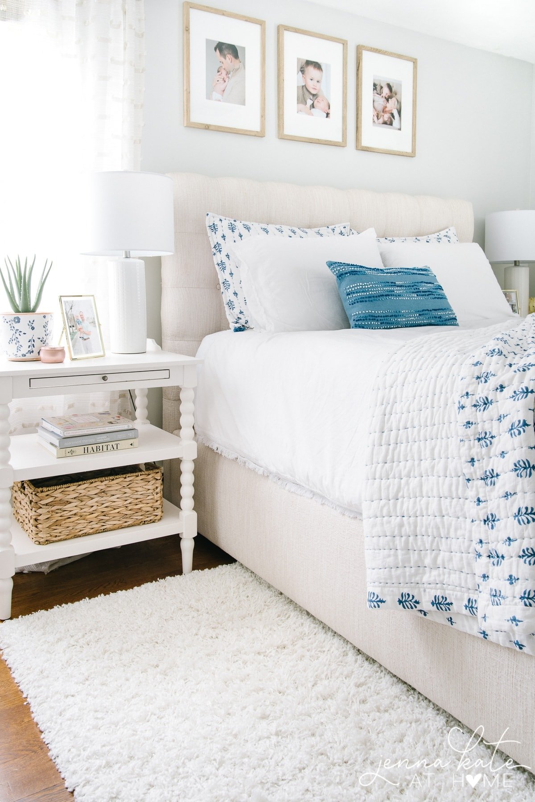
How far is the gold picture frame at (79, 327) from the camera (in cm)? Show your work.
Edges: (76, 295), (88, 358)
Real span: about 20.7 cm
Span in the image = sqrt((88 - 76)^2 + (358 - 295)^2) = 64 px
Focal length: about 610 px
Depth = focal length * real span / span in the image = 610 * 20.7 / 64 = 197.3 cm
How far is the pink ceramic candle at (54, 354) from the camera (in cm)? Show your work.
Edges: (39, 354), (65, 354)
Real span: about 7.9 cm
Span in the image = 65 - 39 = 26 px
Depth = focal length * real span / span in the image = 610 * 7.9 / 26 = 185.3 cm
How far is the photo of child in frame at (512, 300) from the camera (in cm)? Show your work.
Edges: (511, 289), (515, 314)
Real span: about 13.3 cm
Span in the image = sqrt((515 - 511)^2 + (314 - 289)^2) = 25 px
Depth = focal length * real span / span in the image = 610 * 13.3 / 25 = 324.5 cm
